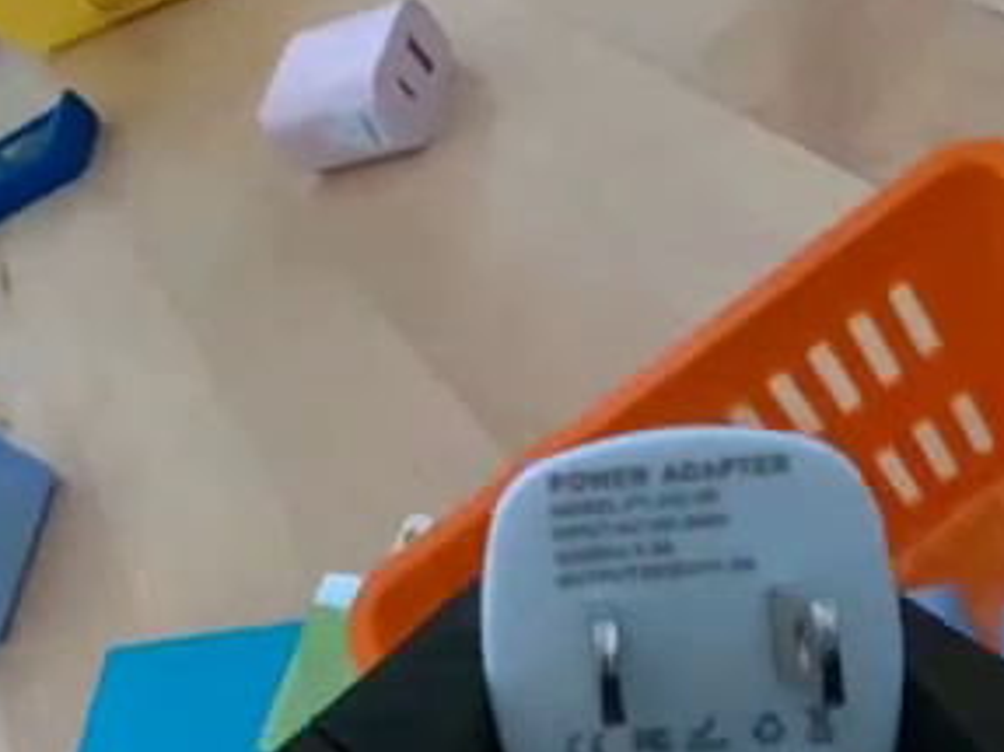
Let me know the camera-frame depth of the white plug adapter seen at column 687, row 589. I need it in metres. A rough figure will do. Roughly 0.08 metres.
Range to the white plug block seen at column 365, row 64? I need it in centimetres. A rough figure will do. Roughly 31 centimetres.
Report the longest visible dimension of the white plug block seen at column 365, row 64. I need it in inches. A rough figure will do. Roughly 2 inches.
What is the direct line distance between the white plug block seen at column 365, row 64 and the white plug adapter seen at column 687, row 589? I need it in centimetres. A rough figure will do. Roughly 27 centimetres.
